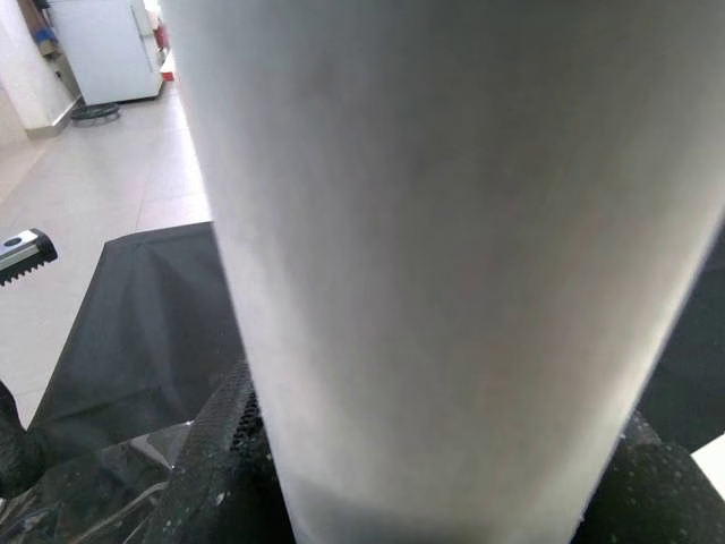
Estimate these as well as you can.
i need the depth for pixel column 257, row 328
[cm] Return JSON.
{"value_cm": 5.5}

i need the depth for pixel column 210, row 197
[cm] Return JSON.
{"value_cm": 5.1}

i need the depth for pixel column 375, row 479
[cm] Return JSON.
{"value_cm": 5.8}

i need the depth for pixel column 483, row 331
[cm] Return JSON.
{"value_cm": 4.7}

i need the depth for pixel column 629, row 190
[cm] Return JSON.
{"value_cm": 4.1}

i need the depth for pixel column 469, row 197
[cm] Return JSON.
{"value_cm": 4.1}

